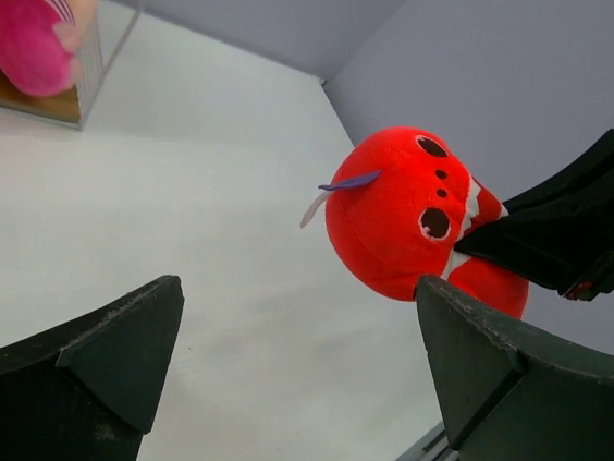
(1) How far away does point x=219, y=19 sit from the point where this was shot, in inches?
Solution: It's 28.1 in away.
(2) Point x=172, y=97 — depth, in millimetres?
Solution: Maybe 577 mm.
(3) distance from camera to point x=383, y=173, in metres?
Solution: The depth is 0.259 m.
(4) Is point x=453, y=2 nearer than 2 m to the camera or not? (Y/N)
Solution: Y
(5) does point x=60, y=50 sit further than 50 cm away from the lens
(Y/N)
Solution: N
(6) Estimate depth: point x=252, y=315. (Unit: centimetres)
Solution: 46.6 cm or so.
